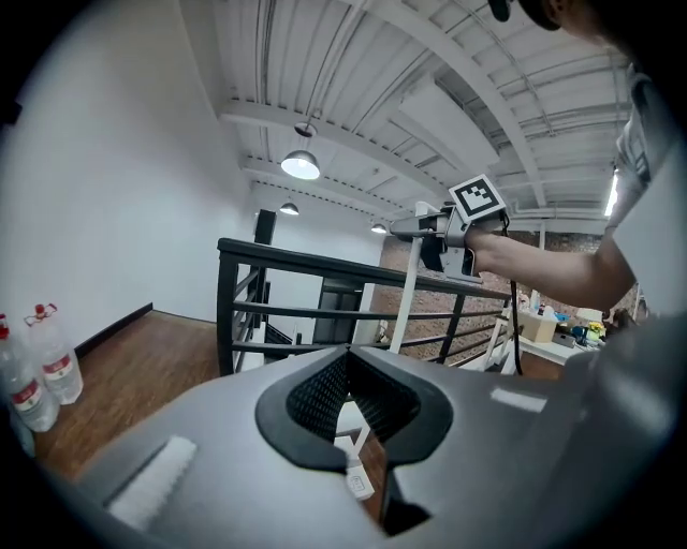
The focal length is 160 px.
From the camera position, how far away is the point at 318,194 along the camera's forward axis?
17.608ft

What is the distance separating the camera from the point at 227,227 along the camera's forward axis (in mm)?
3475

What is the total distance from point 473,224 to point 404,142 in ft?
9.366

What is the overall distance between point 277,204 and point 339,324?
5620mm

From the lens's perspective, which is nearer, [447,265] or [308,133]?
[447,265]

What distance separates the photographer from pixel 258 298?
1489 millimetres

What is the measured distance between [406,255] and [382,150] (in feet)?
13.575

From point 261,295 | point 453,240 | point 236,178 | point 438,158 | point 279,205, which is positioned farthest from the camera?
point 279,205

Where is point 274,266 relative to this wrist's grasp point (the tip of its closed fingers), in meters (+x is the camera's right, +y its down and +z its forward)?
(-0.266, -0.069, 0.455)

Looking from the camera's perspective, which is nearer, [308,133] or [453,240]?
[453,240]

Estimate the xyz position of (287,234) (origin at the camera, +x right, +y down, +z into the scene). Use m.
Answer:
(-2.036, -1.287, 5.472)

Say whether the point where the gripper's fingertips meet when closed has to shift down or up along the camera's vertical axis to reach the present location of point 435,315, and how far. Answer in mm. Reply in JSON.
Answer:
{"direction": "down", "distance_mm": 244}

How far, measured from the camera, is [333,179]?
4.006 meters

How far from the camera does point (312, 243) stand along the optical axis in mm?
5888

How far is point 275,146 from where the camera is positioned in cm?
273.2

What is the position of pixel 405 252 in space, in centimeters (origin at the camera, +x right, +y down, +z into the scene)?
(229.6, -69.3, 594.4)

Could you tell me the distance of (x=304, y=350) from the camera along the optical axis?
2.141 ft

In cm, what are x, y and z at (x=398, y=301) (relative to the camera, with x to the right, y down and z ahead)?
(200.1, 116.3, 580.0)

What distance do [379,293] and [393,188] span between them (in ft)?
14.672

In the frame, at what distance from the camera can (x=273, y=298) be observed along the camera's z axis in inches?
220.30

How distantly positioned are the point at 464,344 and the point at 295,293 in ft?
18.454

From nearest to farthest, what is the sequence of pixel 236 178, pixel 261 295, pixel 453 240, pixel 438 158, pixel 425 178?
1. pixel 453 240
2. pixel 261 295
3. pixel 438 158
4. pixel 425 178
5. pixel 236 178

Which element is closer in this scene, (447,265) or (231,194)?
(447,265)

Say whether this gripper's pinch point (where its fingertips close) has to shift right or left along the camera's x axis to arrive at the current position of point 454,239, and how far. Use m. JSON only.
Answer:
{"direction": "right", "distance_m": 0.154}

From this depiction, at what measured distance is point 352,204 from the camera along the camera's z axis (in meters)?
5.794

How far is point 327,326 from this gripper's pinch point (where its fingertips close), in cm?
739.3

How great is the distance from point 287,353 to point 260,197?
5.763m
